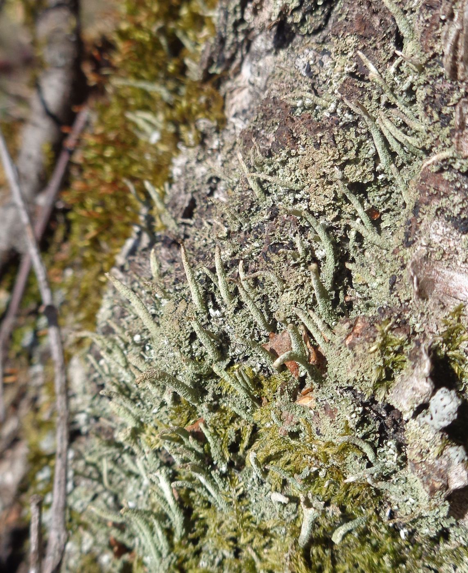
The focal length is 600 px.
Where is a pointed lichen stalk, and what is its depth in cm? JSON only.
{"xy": [378, 145], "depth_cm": 9.5}
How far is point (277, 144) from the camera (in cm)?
10.3
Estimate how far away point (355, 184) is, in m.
0.10
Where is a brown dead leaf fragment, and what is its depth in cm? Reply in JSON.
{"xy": [281, 348], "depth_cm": 10.2}
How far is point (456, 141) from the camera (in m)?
0.09
